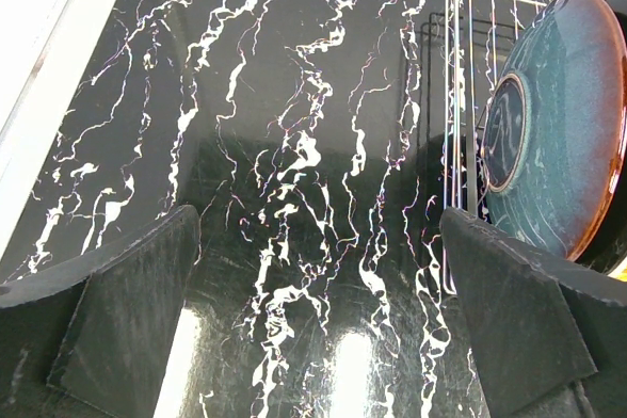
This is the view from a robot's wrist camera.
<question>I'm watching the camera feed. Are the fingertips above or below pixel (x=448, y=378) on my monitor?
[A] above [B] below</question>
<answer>A</answer>
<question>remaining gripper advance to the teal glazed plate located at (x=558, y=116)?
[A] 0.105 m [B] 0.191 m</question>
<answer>A</answer>
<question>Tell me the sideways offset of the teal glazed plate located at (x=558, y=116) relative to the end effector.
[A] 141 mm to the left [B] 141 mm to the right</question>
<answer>B</answer>
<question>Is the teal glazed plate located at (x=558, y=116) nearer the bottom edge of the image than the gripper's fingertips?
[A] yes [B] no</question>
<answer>B</answer>
